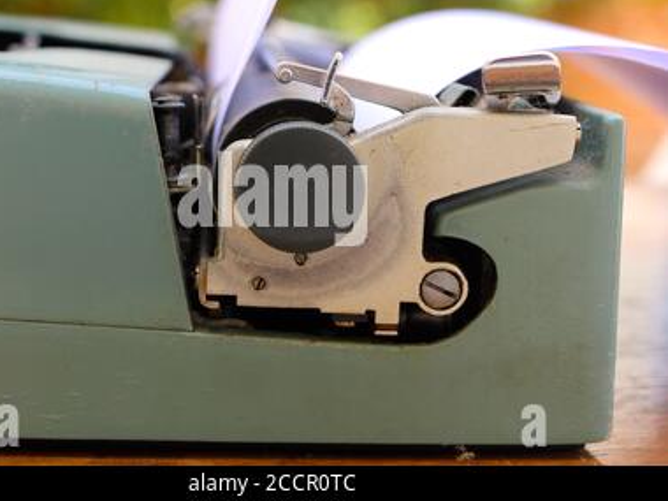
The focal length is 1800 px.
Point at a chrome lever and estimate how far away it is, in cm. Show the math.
Location: (352, 88)
Endpoints: (276, 71), (436, 106)
Size in pixels = √((436 − 276)² + (106 − 71)²) = 164 px
True size ≈ 4.5 cm
Depth = focal length × true size / size in pixels = 1800 × 4.5 / 164 = 49.4 cm
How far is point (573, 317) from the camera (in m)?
0.492
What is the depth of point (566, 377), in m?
0.495
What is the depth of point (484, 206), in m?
0.486
